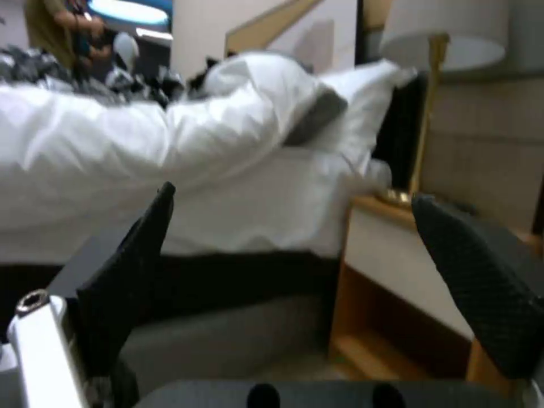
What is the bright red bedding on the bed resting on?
The bedding is white, not red; it's on the bed.
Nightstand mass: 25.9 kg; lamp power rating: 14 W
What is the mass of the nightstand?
25.9 kg
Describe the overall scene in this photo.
A bed with rumpled white bedding stands beside a wooden nightstand holding a lamp. Two dark gripper fingers frame the view from the left and right. In the blurry background at the upper left, a person stands near a bright, bluish light.
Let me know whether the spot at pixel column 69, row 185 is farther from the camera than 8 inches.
Yes
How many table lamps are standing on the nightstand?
There is one lamp on the nightstand.
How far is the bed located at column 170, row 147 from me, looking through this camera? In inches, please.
21.7 inches
